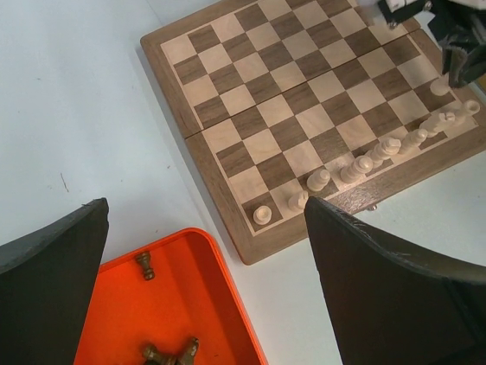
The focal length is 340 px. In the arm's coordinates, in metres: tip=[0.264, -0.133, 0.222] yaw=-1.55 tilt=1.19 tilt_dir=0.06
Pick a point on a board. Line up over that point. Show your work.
Board: at (283, 87)
Spot straight below the gripper: (231, 236)
Error right in the image ≈ 0.059 m
Error up in the image ≈ 0.156 m
Image right, in the arm's axes = (cos(yaw), sin(yaw)) = (cos(-1.55), sin(-1.55)) = (0.021, -1.000)
Image up, in the arm's axes = (-sin(yaw), cos(yaw)) = (1.000, 0.021)
Move = error right * image right + error up * image up = 0.059 * (0.021, -1.000) + 0.156 * (1.000, 0.021) = (0.157, -0.056) m
New position = tip + move = (0.264, -0.133) + (0.157, -0.056) = (0.421, -0.189) m
Length of the move = sqrt(0.157^2 + (-0.056)^2) = 0.167 m
Lined up to begin with (within 0.02 m)? 0.167 >= 0.02, so no
